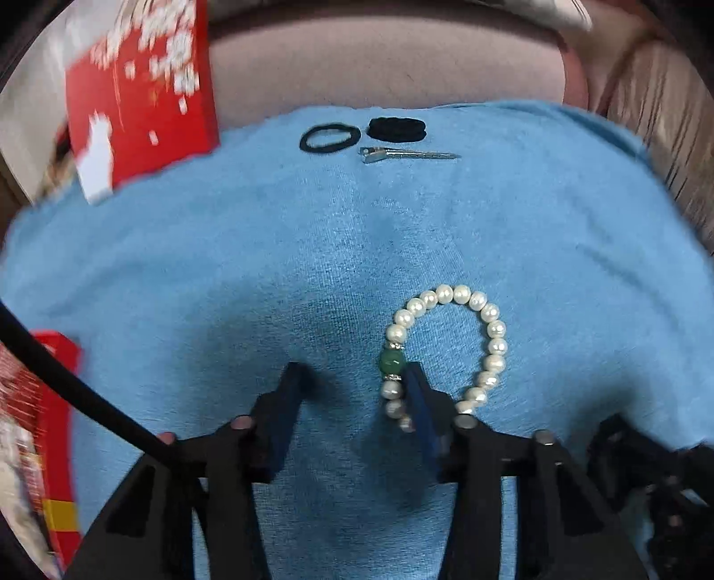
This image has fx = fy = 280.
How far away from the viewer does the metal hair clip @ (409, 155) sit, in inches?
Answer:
7.8
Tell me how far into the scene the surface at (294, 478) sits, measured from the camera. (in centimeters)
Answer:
9.5
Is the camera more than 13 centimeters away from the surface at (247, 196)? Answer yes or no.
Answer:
Yes
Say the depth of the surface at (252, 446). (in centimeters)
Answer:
7.0
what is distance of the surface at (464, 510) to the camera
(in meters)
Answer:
0.044
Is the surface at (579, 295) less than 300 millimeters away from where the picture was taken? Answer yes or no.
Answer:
Yes
